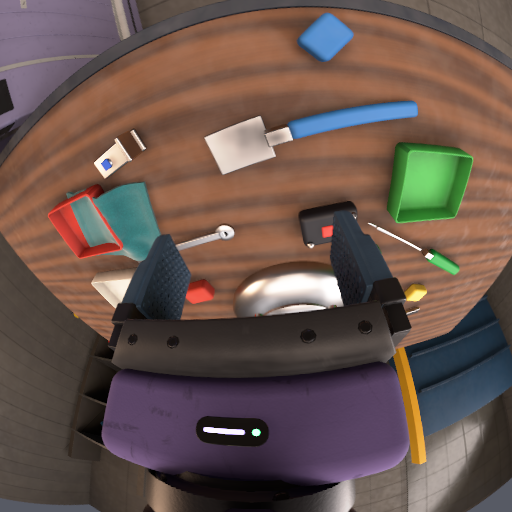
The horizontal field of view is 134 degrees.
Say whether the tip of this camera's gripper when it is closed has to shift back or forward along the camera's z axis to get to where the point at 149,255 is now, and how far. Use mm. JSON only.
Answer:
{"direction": "back", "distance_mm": 20}

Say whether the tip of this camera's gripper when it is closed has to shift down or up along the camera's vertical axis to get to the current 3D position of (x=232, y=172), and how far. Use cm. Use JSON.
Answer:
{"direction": "up", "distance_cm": 9.8}

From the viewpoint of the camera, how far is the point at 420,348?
4.626 ft

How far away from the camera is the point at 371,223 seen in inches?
11.61

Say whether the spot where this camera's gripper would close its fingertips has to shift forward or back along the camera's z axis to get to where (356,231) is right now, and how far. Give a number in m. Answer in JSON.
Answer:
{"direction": "back", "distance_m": 0.034}

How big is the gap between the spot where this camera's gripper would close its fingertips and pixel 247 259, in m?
0.23

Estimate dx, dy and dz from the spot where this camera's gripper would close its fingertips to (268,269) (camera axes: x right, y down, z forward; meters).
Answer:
(0.023, 0.029, 0.241)

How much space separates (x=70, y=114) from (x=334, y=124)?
1.116ft

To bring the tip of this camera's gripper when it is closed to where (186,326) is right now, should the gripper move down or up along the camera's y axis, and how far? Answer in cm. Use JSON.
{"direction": "down", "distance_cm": 3.0}

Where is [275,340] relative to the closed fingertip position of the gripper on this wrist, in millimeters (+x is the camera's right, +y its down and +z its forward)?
(7, 31, -71)

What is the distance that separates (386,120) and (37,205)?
0.60m

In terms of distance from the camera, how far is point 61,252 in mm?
358

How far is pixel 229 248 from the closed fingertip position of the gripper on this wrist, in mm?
220

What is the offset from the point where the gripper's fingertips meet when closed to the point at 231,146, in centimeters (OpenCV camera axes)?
(-2.7, -12.0, 9.7)

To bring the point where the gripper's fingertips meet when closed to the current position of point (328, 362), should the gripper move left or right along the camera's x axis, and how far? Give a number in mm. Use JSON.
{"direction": "right", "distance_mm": 21}

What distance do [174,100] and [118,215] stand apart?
0.18 metres

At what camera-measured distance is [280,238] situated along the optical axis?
1.088 feet

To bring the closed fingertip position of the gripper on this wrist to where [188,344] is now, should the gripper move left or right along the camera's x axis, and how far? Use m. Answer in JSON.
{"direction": "left", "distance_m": 0.020}

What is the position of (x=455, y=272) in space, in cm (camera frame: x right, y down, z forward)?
(46.5, 3.8, 35.8)

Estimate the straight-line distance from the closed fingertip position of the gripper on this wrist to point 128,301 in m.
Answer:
0.08
